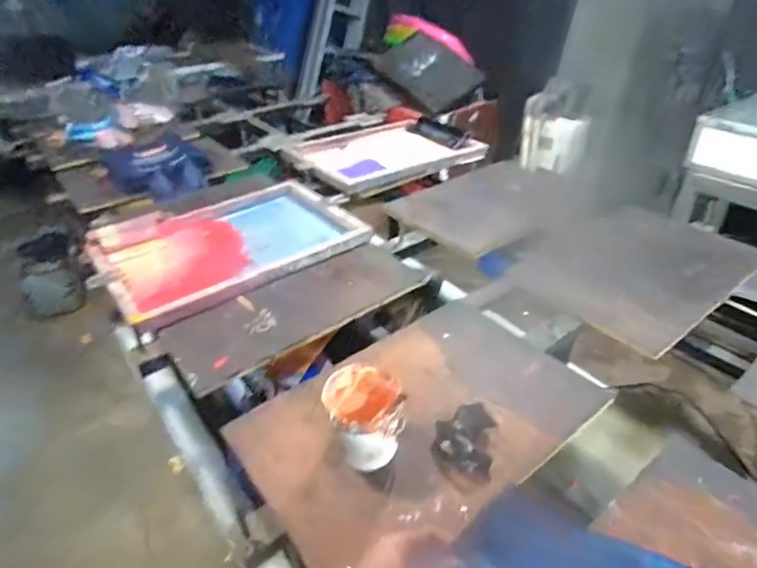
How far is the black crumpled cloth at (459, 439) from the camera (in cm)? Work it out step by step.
Opposite edges: (461, 404), (461, 485)
True size: about 13.4 cm
Size in the image = 485 - 404 = 81 px
Focal length: about 490 px
Depth = focal length * true size / size in the image = 490 * 13.4 / 81 = 81.1 cm
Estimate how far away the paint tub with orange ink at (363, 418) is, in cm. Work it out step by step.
Opposite edges: (361, 364), (361, 472)
True size: about 17.4 cm
Size in the image = 472 - 364 = 108 px
Depth = focal length * true size / size in the image = 490 * 17.4 / 108 = 78.9 cm
